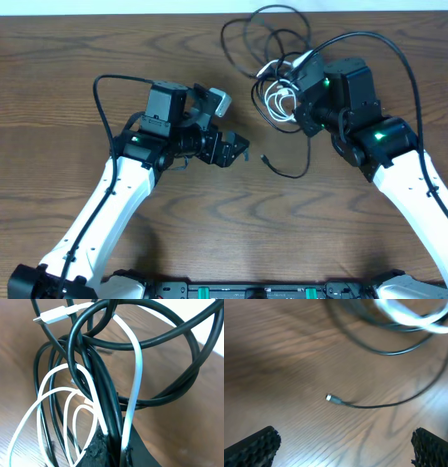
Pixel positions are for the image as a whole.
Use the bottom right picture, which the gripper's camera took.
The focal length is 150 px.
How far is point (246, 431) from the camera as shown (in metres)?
0.223

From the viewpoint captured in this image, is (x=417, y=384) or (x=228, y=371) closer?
(x=228, y=371)

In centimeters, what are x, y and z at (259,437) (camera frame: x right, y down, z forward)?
(-4.2, 3.0, 8.6)

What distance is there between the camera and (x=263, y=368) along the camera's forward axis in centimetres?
25.2

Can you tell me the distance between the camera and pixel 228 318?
25.0 centimetres

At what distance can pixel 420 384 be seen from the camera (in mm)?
386

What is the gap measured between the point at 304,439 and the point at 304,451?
1.7 cm

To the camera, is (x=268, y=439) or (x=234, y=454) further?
(x=268, y=439)

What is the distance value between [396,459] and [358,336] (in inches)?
10.95

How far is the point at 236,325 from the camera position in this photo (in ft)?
0.827

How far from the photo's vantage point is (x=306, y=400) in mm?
266

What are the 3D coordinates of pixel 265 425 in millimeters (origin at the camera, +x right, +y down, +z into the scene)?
(-106, 63, 234)

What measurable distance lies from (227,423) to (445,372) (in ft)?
1.792

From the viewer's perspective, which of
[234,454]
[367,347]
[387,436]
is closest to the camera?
[234,454]

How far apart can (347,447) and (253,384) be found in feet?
0.621

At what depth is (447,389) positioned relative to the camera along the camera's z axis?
0.427 meters

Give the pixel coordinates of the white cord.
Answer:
(420,322)

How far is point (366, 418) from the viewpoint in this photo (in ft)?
0.989
